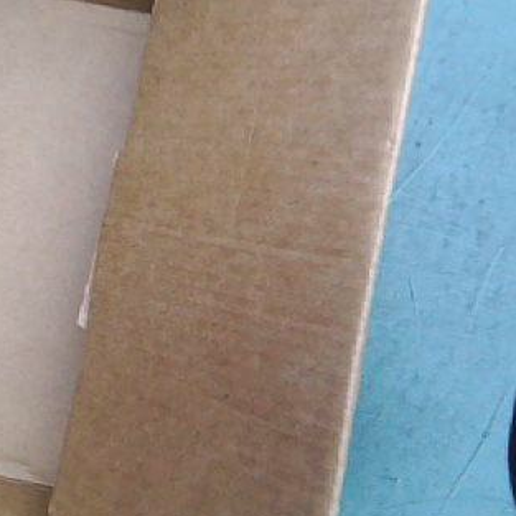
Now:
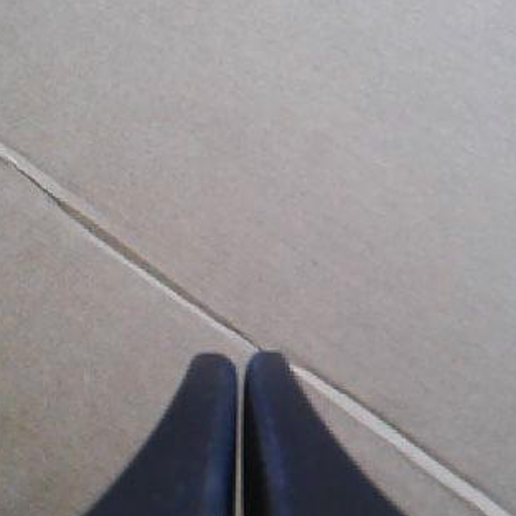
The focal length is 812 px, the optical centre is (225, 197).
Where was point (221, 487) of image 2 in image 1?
on the gripper
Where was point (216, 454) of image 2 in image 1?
on the gripper
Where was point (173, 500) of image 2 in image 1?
on the gripper
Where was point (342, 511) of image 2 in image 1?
on the gripper
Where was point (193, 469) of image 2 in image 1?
on the gripper
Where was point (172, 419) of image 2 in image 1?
on the gripper
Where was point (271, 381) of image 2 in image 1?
on the gripper
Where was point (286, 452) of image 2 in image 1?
on the gripper
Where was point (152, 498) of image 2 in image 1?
on the gripper
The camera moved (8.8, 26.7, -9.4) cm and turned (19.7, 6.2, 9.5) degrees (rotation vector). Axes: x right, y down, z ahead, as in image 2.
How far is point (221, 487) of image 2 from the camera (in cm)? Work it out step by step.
Match in image 1: it moves with the camera, so can't triangulate
Depth by eye: about 8.5 cm
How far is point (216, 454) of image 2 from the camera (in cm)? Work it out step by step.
Match in image 1: it moves with the camera, so can't triangulate
Depth by eye: about 9.0 cm
